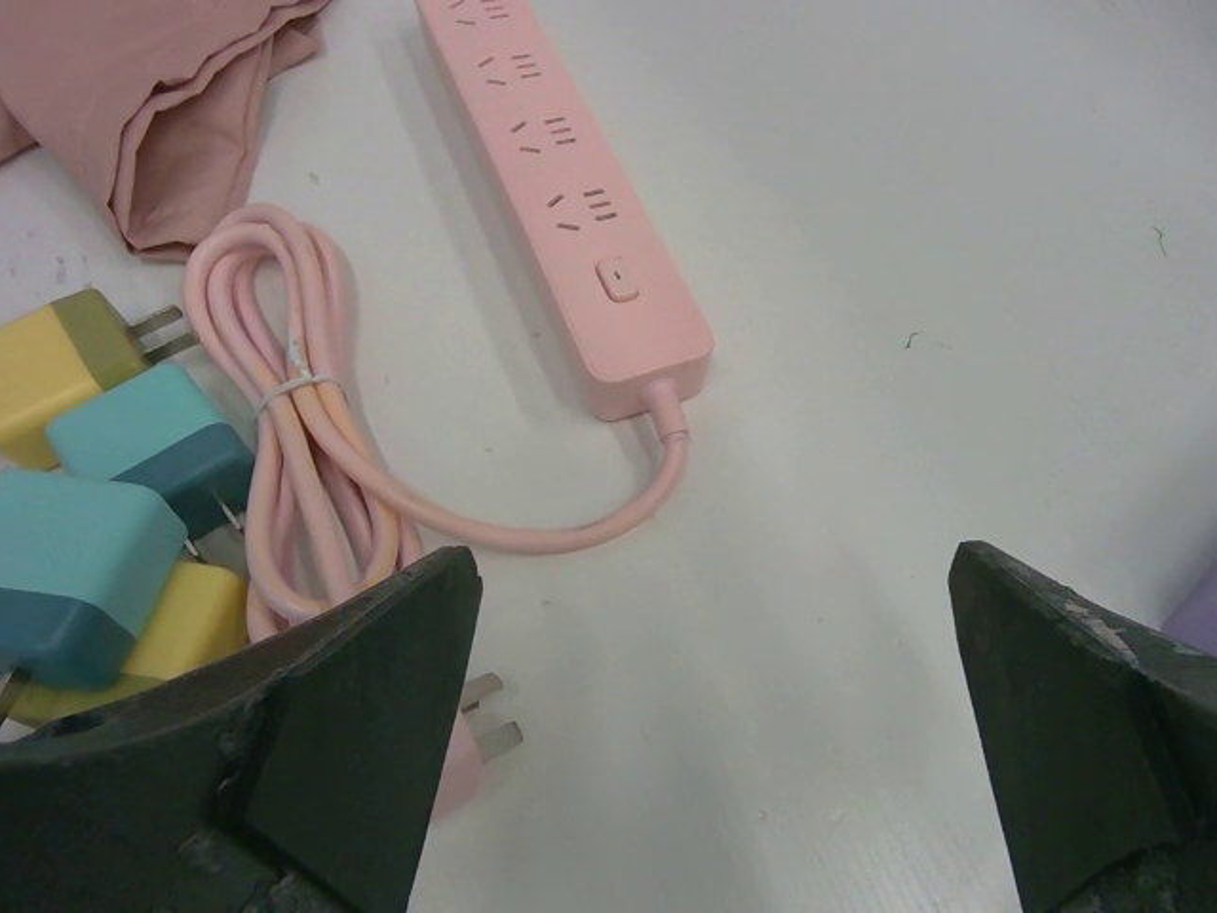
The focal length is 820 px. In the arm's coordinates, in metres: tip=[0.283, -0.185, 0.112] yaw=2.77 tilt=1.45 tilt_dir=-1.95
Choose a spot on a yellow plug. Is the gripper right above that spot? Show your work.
Yellow plug: at (56, 356)
Spot straight below the gripper: (691, 715)
Error right in the picture: about -0.193 m
Error up in the picture: about 0.092 m
Picture right, in the arm's axes = (cos(yaw), sin(yaw)) = (cos(2.77), sin(2.77)) = (-0.932, 0.363)
Picture up, in the arm's axes = (-sin(yaw), cos(yaw)) = (-0.363, -0.932)
Move = error right * picture right + error up * picture up = -0.193 * (-0.932, 0.363) + 0.092 * (-0.363, -0.932) = (0.146, -0.156) m
New position = tip + move = (0.283, -0.185) + (0.146, -0.156) = (0.429, -0.341) m
Distance to move = sqrt(0.146^2 + (-0.156)^2) = 0.214 m
Lined up (within 0.02 m)? 0.214 >= 0.02, so no
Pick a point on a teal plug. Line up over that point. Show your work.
Teal plug: at (145, 436)
Spot straight below the gripper: (691, 715)
Error right in the picture: about -0.158 m
Error up in the picture: about 0.066 m
Picture right, in the arm's axes = (cos(yaw), sin(yaw)) = (cos(2.77), sin(2.77)) = (-0.932, 0.363)
Picture up, in the arm's axes = (-sin(yaw), cos(yaw)) = (-0.363, -0.932)
Move = error right * picture right + error up * picture up = -0.158 * (-0.932, 0.363) + 0.066 * (-0.363, -0.932) = (0.123, -0.119) m
New position = tip + move = (0.283, -0.185) + (0.123, -0.119) = (0.406, -0.304) m
Distance to move = sqrt(0.123^2 + (-0.119)^2) = 0.171 m
Lined up before the move (within 0.02 m)? 0.171 >= 0.02, so no
